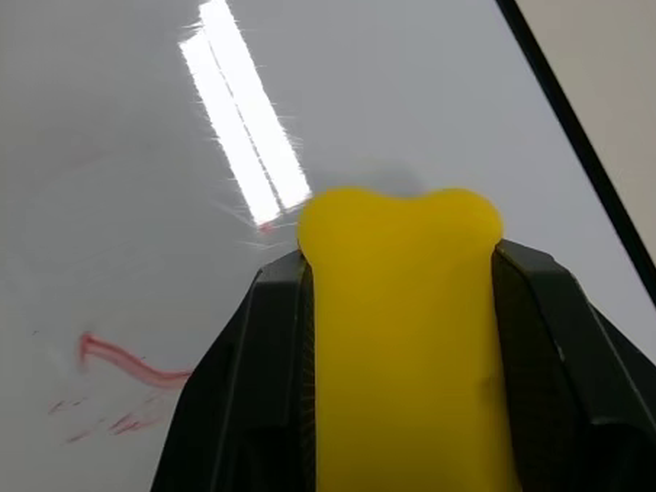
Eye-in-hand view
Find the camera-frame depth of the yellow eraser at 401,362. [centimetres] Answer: 8.4
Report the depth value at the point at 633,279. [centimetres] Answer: 11.2
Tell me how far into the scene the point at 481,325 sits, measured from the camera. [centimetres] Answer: 8.6
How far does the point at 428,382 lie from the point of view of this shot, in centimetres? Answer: 8.2
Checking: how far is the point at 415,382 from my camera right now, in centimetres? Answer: 8.3
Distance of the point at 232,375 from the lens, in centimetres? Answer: 6.7
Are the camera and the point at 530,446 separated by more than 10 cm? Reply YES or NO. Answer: NO
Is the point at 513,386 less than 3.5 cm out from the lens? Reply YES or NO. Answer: NO
